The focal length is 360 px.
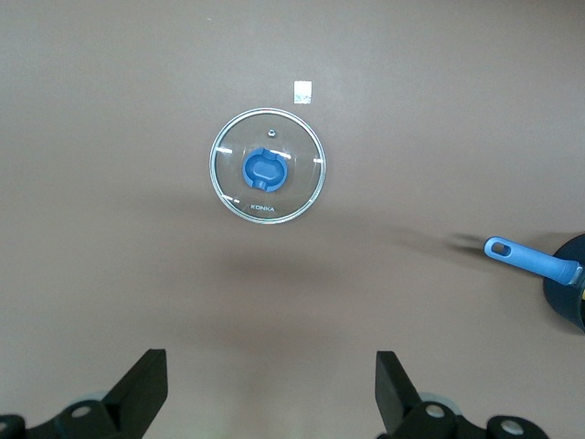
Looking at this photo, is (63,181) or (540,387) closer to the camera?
(63,181)

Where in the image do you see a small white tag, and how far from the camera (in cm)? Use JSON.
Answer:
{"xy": [303, 91], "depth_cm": 50.4}

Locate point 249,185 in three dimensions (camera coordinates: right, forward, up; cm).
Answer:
(-6.9, 53.2, 5.7)

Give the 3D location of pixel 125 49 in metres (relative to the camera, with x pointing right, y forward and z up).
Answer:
(-0.235, 0.487, 0.241)

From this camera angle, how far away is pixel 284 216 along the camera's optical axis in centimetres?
54.3

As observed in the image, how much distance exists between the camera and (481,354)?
0.605 m

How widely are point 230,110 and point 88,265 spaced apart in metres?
0.335

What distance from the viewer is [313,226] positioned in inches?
21.69

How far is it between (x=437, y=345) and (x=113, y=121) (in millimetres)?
625

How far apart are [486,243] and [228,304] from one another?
393 mm

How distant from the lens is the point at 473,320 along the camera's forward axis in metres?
0.592

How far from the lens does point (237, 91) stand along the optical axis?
1.647ft

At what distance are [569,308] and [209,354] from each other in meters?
0.568

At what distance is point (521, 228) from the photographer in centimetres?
55.7

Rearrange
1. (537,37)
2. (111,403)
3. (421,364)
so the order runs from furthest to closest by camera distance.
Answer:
(421,364), (537,37), (111,403)

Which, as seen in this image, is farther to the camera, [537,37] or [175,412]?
[175,412]

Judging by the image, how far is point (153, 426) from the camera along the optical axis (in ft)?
2.073

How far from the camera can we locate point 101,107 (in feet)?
1.655
